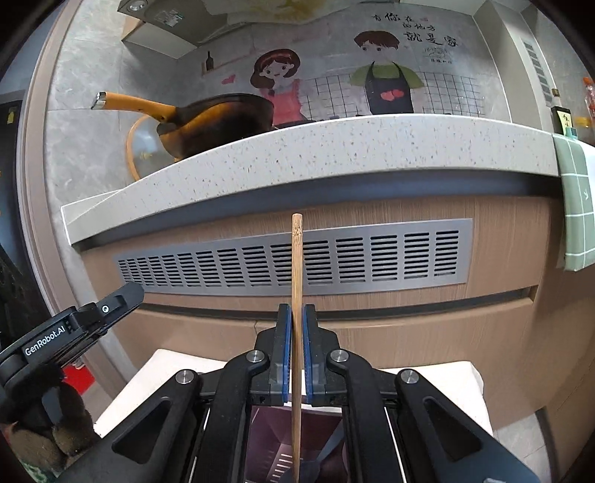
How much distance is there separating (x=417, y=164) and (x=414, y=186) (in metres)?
0.03

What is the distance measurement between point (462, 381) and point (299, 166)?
13.90 inches

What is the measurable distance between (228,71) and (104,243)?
2.599 ft

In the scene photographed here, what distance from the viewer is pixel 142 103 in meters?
0.28

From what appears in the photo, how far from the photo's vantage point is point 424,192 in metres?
0.20

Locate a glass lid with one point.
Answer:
[143, 149]

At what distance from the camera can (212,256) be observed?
29.0cm

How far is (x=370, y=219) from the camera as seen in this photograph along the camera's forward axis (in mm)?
229

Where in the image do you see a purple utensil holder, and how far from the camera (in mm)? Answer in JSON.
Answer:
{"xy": [268, 438], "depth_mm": 182}

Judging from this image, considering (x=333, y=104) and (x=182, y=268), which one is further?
(x=333, y=104)

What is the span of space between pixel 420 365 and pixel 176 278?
40.1 cm

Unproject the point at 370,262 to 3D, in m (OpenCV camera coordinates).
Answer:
(0.082, 0.011, 0.243)

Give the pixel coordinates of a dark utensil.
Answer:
[316, 464]

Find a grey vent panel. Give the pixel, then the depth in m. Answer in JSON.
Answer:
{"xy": [335, 260], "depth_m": 0.252}

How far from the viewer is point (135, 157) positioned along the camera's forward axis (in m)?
0.56

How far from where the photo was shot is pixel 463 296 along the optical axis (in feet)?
0.75

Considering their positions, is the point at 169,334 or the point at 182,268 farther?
the point at 169,334

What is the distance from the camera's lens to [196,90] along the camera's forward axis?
73.0cm

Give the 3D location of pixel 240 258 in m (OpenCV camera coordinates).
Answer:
(-0.069, 0.008, 0.281)

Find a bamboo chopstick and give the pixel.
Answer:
(296, 297)

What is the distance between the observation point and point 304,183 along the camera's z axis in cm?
23.2

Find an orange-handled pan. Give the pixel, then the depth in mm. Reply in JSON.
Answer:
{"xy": [208, 123], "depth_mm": 400}

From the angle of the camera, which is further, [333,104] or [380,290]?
[333,104]
